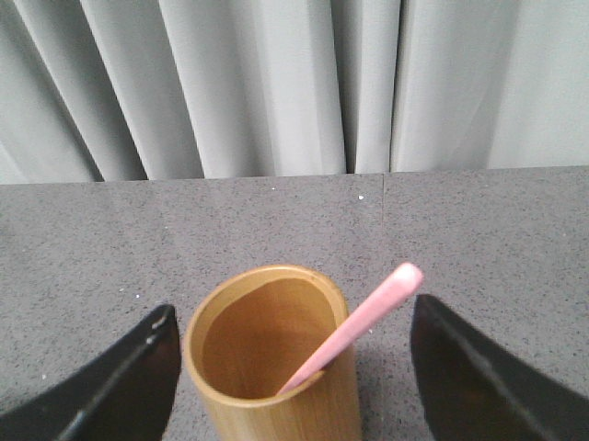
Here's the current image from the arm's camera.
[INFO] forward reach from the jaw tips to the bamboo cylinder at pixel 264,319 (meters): 0.125
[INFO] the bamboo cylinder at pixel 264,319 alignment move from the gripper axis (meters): left by 0.020; down by 0.081
